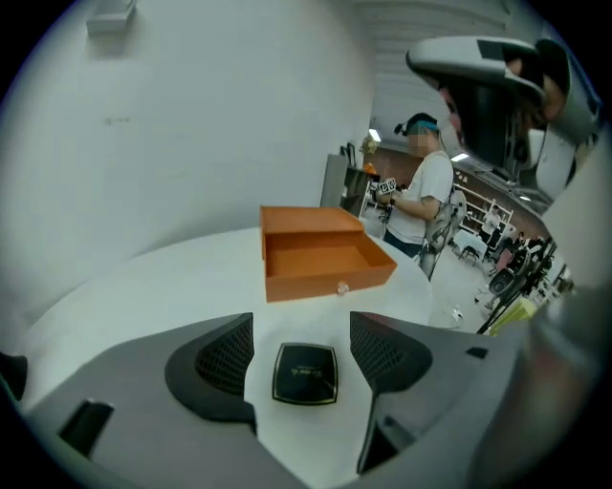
estimated depth of the orange box located at (320, 253) (cm):
32.8
direct distance the orange box located at (320, 253)–pixel (233, 279) (cm):
19.0
measured distance pixel (368, 144) to pixel (277, 165) (cm):
95.1
